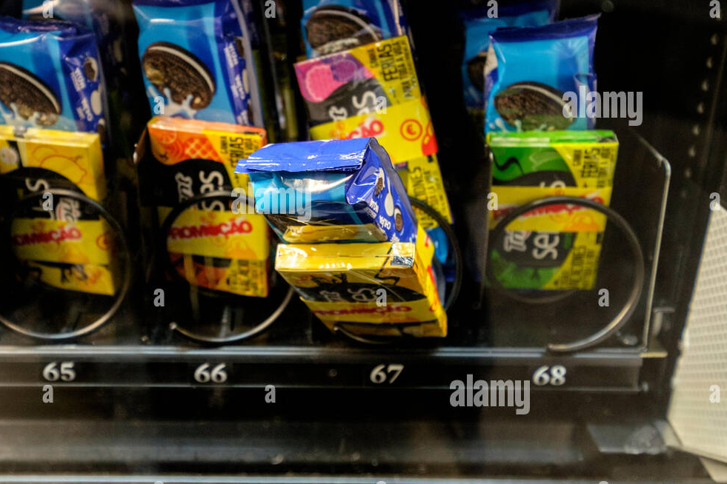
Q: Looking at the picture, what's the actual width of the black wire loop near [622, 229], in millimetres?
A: around 73 millimetres
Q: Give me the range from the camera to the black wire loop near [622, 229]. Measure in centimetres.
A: around 50.1 centimetres
